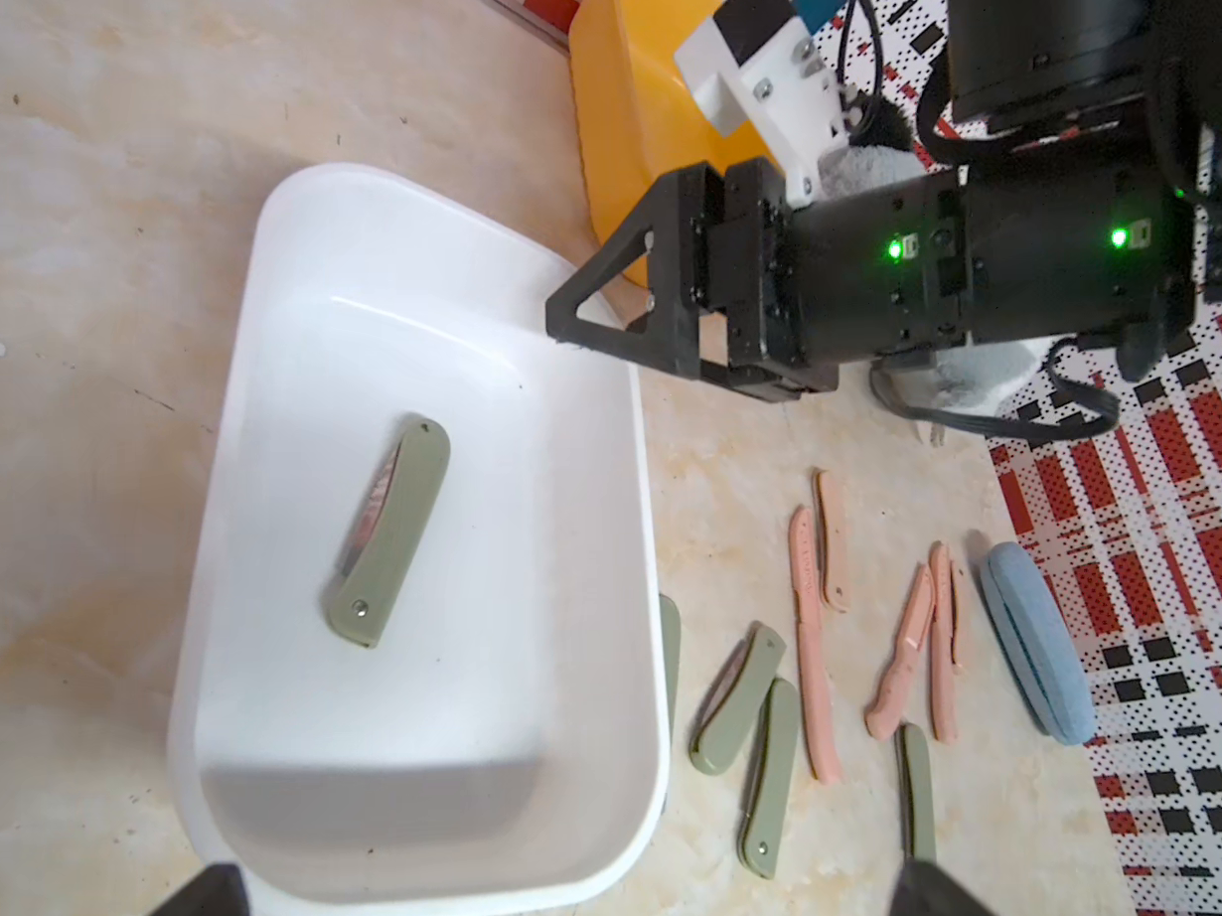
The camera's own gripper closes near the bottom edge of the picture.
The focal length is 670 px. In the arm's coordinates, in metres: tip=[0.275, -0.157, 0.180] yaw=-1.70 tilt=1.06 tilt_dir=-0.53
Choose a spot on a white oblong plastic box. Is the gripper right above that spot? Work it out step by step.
White oblong plastic box: at (439, 777)
Spot straight below the gripper: (326, 888)
Error right in the image ≈ 0.058 m
Error up in the image ≈ 0.036 m
Image right, in the arm's axes = (cos(yaw), sin(yaw)) = (cos(-1.70), sin(-1.70)) = (-0.129, -0.992)
Image up, in the arm's axes = (-sin(yaw), cos(yaw)) = (0.992, -0.129)
Move = error right × image right + error up × image up = 0.058 × (-0.129, -0.992) + 0.036 × (0.992, -0.129) = (0.028, -0.062) m
Goal = tip + move = (0.275, -0.157) + (0.028, -0.062) = (0.303, -0.219) m
Distance to move = √(0.028² + (-0.062)²) = 0.068 m
Lined up (within 0.02 m)? 0.068 ≥ 0.02, so no
